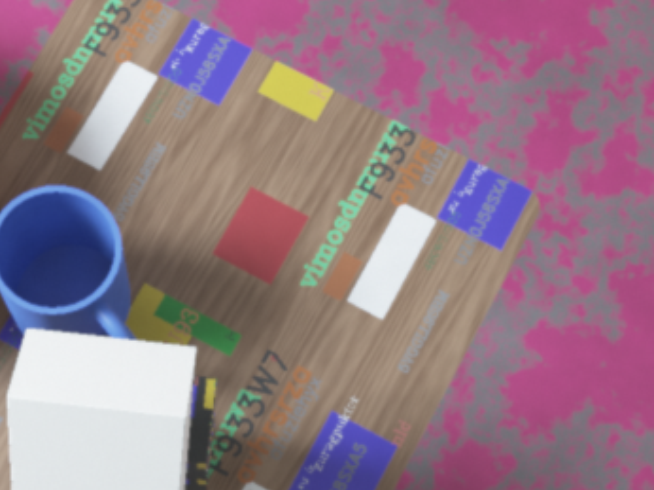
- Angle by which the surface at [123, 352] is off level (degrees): 34 deg
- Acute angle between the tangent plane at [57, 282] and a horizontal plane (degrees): 0 deg
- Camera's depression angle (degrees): 71 deg
